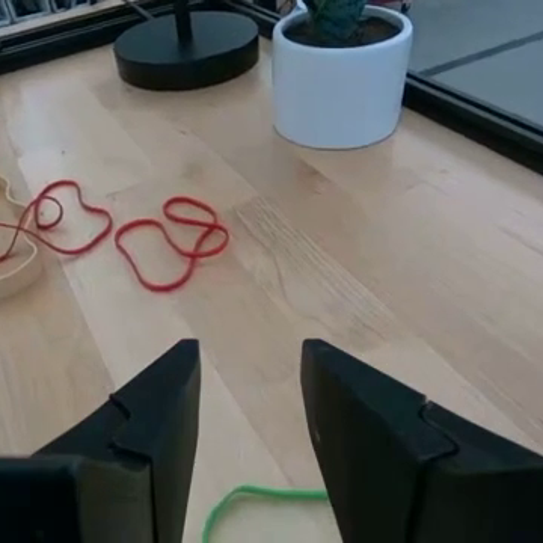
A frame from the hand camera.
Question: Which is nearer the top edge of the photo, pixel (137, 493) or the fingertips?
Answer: the fingertips

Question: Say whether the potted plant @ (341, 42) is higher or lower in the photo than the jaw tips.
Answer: higher

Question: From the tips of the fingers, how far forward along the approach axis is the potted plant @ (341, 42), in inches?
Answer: 11.2

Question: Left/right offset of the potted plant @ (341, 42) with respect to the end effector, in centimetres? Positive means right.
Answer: 8.8

